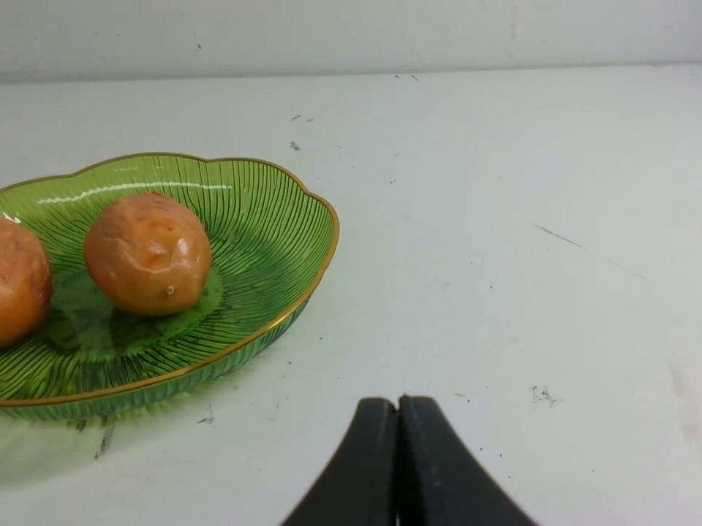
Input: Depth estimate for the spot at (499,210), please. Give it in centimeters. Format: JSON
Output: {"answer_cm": 48.2}
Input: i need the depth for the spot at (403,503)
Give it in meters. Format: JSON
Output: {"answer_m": 0.099}
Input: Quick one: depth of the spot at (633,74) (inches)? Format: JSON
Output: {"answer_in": 28.1}
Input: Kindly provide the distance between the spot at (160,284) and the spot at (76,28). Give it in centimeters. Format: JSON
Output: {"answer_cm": 52.4}
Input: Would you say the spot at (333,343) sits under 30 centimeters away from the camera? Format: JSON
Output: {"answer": false}
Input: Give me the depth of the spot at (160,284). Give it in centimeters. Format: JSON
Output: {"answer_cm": 35.9}
